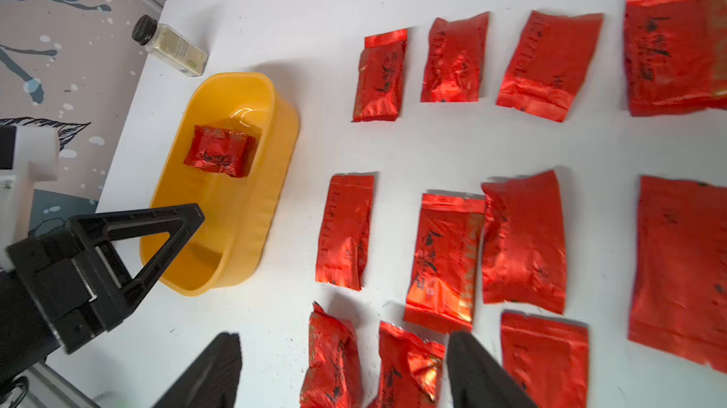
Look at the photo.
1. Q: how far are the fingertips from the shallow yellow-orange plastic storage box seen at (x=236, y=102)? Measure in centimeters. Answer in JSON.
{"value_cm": 40.7}
